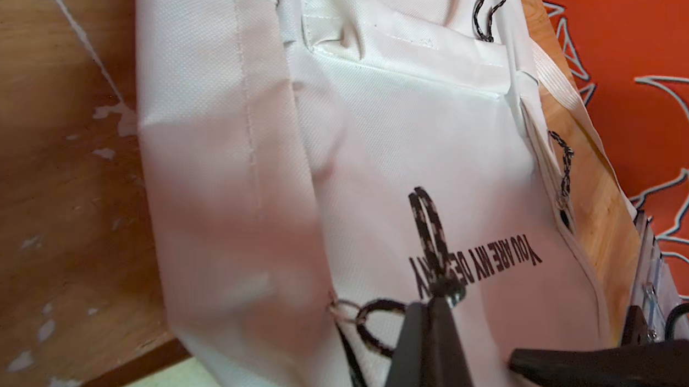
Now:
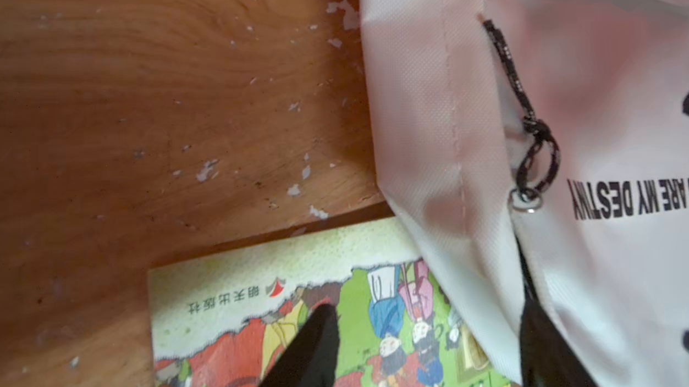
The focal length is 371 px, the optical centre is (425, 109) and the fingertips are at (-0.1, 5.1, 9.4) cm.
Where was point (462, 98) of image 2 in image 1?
[268, 196]
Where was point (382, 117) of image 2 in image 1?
[169, 233]
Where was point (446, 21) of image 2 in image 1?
[250, 115]
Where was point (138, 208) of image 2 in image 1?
out of view
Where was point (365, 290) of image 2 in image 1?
out of view
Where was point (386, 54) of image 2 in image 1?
[173, 158]
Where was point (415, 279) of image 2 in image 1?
out of view
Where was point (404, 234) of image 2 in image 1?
[205, 377]
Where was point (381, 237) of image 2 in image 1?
out of view
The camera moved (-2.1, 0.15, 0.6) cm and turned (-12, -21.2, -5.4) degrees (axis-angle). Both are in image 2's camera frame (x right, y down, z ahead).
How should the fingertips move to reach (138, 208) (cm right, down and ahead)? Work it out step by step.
Same point in image 1: out of view, so can't triangulate
Estimated depth: about 12.9 cm
Right of the camera: about -10.0 cm
Down from the camera: about 3.2 cm
Offset = (right, down, depth) - fingertips = (-10.0, 3.2, 12.9) - (-0.1, 5.1, 9.4) = (-9.9, -1.9, 3.5) cm
Would closing now pinch that exact spot? no
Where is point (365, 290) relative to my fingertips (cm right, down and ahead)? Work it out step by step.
Same point in image 1: out of view, so can't triangulate
Estimated depth: about 15.6 cm
Right of the camera: about -2.5 cm
Down from the camera: about 7.1 cm
Offset = (right, down, depth) - fingertips = (-2.5, 7.1, 15.6) - (-0.1, 5.1, 9.4) = (-2.4, 2.0, 6.2) cm
Would closing now pinch that exact spot? no
